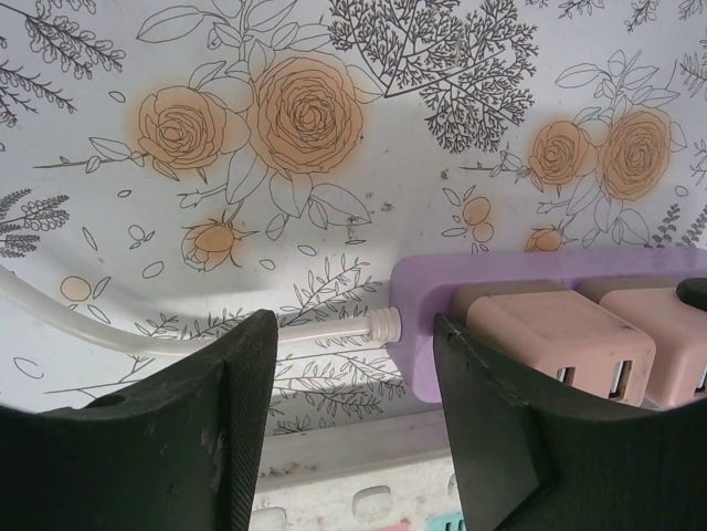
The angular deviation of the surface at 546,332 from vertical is 7°.
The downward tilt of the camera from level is 66°.
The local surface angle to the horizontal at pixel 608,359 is 2°.
